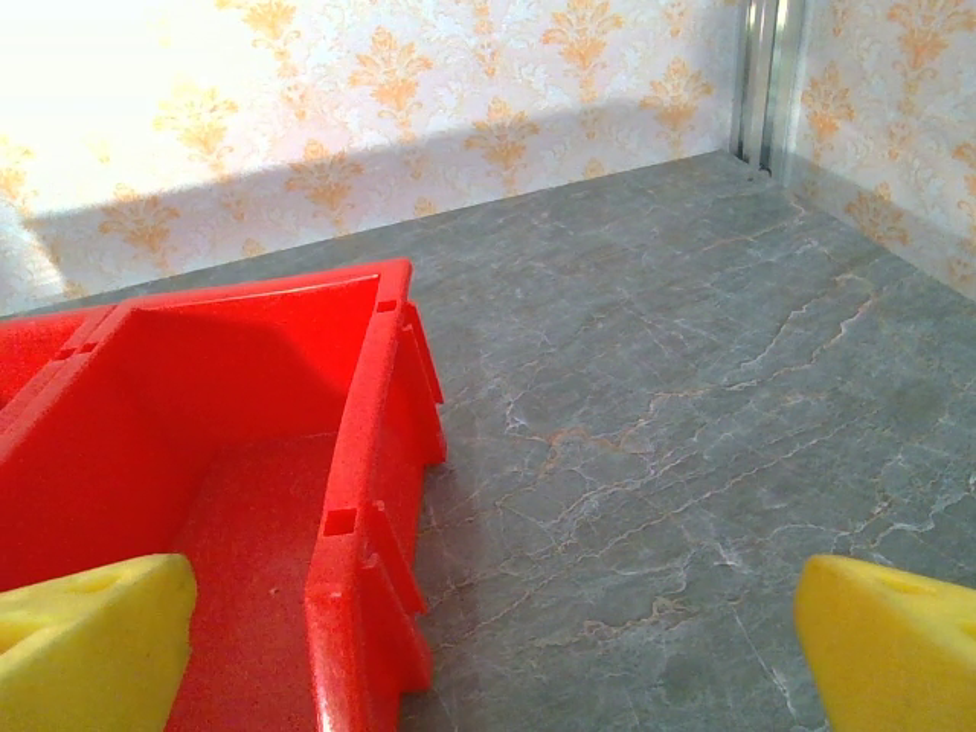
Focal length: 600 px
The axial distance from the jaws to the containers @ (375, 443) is 60 millimeters.
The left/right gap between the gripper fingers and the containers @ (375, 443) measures 31 millimeters to the left.
